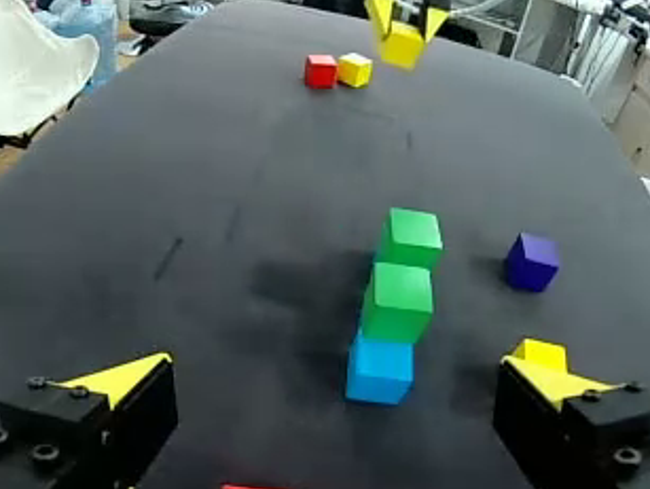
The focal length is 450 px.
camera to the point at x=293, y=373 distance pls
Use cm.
approximately 25.0 cm

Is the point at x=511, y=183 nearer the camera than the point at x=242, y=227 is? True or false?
false

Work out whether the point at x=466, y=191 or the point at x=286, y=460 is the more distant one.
the point at x=466, y=191

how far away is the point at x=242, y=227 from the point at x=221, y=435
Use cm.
approximately 15.8 cm

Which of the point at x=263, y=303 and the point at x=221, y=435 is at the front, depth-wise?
the point at x=221, y=435

